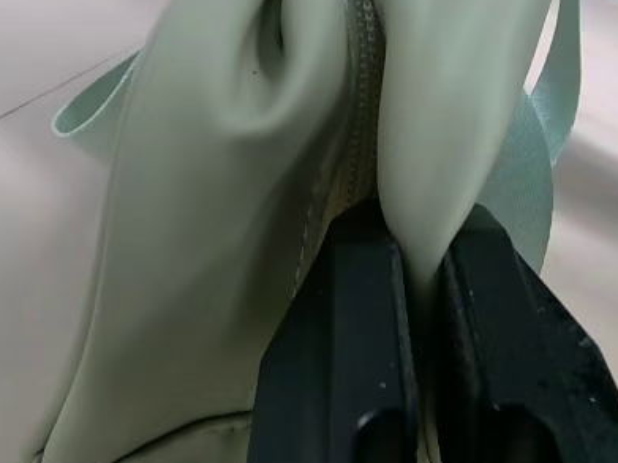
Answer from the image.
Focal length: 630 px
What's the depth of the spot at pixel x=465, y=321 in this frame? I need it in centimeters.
It's roughly 6.3 cm from the lens.
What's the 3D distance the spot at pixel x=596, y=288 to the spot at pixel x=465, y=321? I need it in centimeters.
Somewhere around 24.2 cm.
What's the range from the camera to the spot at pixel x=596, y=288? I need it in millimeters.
It's 275 mm away.
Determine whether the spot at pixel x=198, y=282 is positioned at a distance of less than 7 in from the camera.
Yes
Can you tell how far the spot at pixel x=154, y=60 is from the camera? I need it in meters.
The camera is 0.086 m from the spot at pixel x=154, y=60.
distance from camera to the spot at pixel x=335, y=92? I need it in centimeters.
The depth is 8.7 cm.
